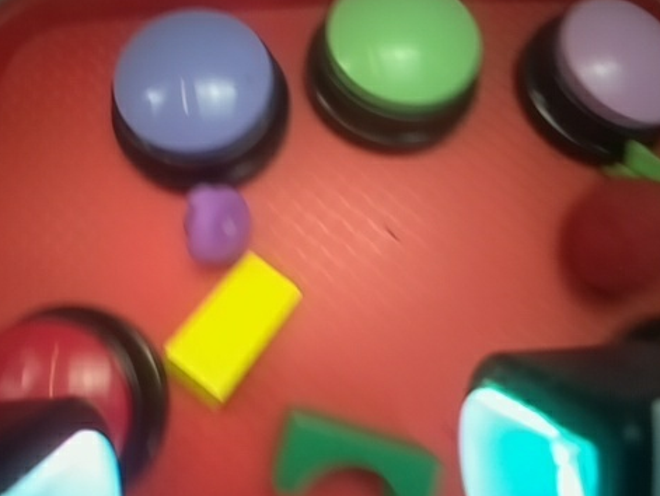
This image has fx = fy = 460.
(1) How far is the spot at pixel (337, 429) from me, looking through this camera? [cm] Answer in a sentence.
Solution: I'd estimate 18.1cm.
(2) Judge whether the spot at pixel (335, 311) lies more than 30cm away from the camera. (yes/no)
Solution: No.
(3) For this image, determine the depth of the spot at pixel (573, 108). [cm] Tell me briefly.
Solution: 22.6cm or so.
